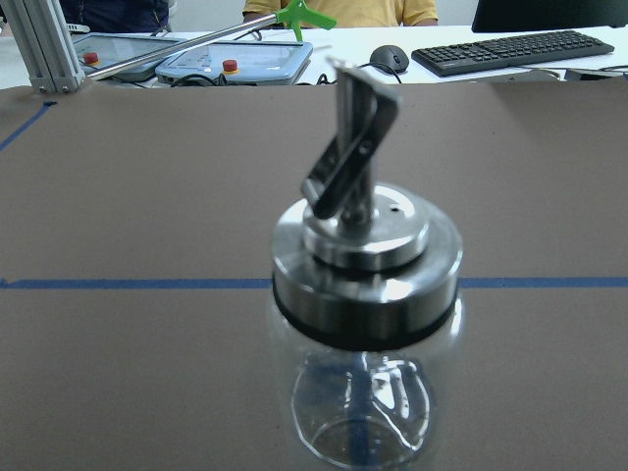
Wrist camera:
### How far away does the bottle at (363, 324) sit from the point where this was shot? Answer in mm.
108 mm

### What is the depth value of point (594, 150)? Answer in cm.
48.8 cm

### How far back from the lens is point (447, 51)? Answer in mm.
1008 mm

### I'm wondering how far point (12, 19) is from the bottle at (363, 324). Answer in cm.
68.7 cm

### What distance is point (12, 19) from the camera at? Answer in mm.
580 mm

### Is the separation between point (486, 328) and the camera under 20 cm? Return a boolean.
False

